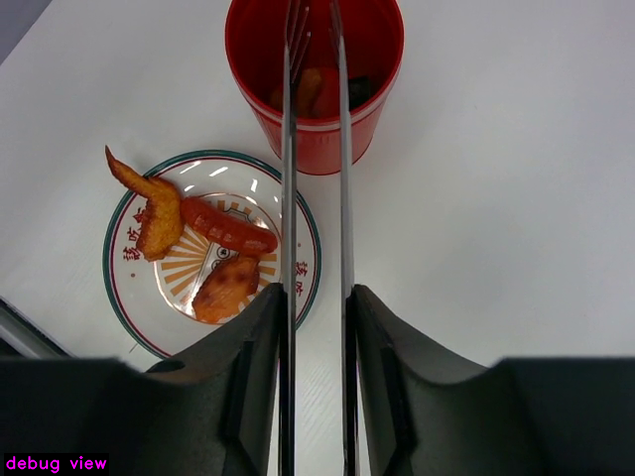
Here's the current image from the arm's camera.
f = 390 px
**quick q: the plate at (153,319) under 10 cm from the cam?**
No

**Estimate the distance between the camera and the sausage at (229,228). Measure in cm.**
34.4 cm

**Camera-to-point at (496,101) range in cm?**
37.2 cm

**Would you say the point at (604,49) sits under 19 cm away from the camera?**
No

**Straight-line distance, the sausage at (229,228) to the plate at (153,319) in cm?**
11.3 cm

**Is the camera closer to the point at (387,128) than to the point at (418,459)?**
No

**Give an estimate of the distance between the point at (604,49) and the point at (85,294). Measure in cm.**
55.4 cm

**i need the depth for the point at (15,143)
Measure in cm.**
38.0 cm

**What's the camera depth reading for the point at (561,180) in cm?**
36.8 cm

